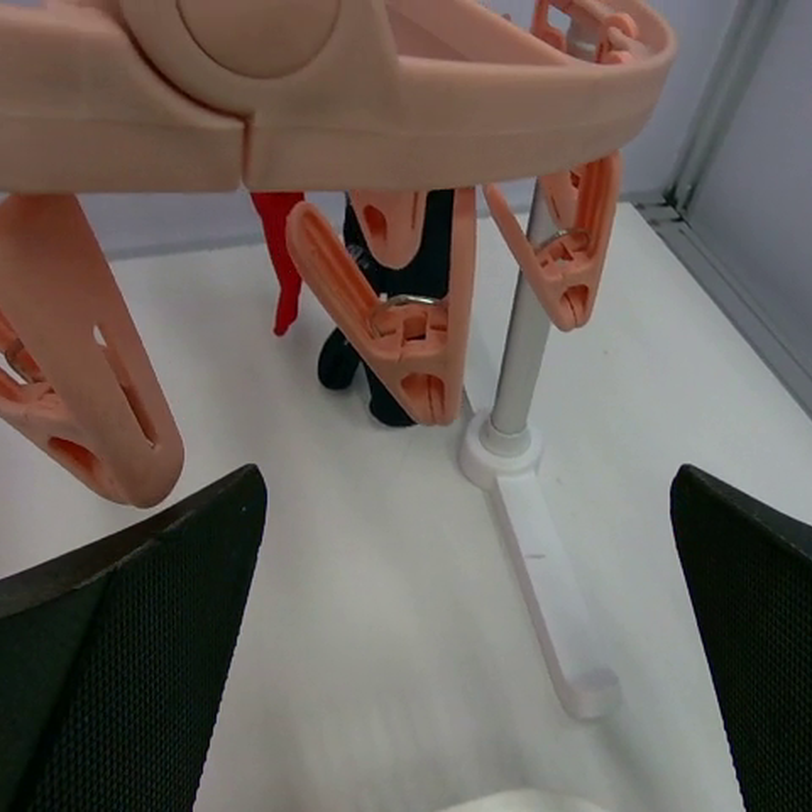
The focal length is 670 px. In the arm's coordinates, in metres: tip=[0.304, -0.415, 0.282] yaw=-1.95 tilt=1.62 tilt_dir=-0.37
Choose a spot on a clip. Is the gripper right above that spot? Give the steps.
Clip: at (38, 295)
Where the gripper would land: (394, 784)
Offset right in the image: about -0.074 m
Offset up in the image: about -0.007 m, after correcting for the viewing angle (in raw pixels, the point is above the landing spot)
Image right, in the arm's axes = (cos(yaw), sin(yaw)) = (cos(-1.95), sin(-1.95)) = (-0.370, -0.929)
Image up, in the arm's axes = (-sin(yaw), cos(yaw)) = (0.929, -0.370)
Move = offset right * image right + offset up * image up = -0.074 * (-0.370, -0.929) + (-0.007) * (0.929, -0.370) = (0.021, 0.071) m
New position = tip + move = (0.304, -0.415) + (0.021, 0.071) = (0.325, -0.344) m
Distance to move = sqrt(0.021^2 + 0.071^2) = 0.074 m
Lined up (within 0.02 m)? 0.074 >= 0.02, so no
